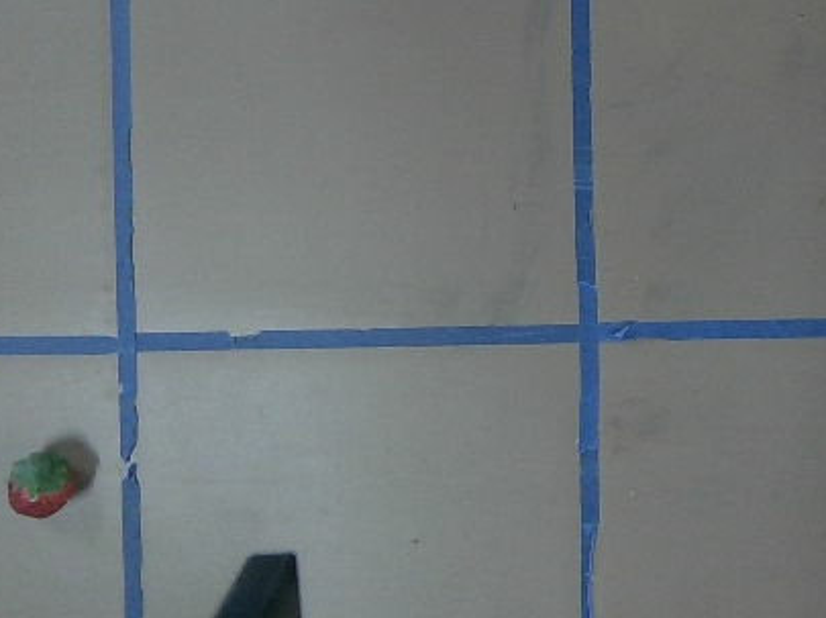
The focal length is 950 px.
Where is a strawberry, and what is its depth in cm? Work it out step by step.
Location: (43, 482)
Edge pixels: (43, 453), (43, 517)
Size in pixels = 517 - 453 = 64 px
Real size: about 3.2 cm
Distance from the camera = focal length * real size / size in pixels = 950 * 3.2 / 64 = 47.5 cm
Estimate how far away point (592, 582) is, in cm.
50.1
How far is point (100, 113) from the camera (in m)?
0.499
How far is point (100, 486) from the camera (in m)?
0.503
